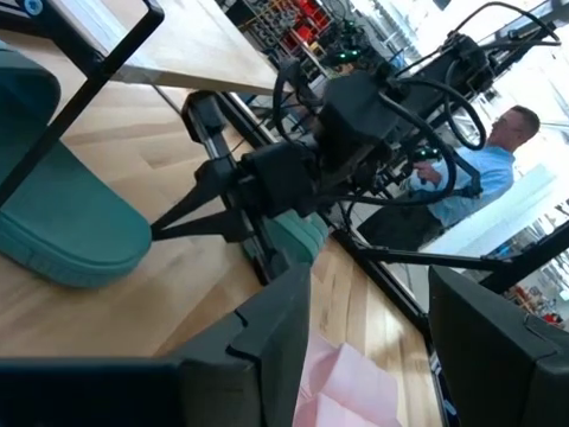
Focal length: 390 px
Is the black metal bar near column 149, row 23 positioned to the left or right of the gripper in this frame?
Left, judging by the image.
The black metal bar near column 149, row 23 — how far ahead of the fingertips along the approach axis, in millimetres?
77mm along the approach axis.
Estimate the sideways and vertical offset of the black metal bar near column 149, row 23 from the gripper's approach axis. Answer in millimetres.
Move the gripper 89mm left and 77mm up.
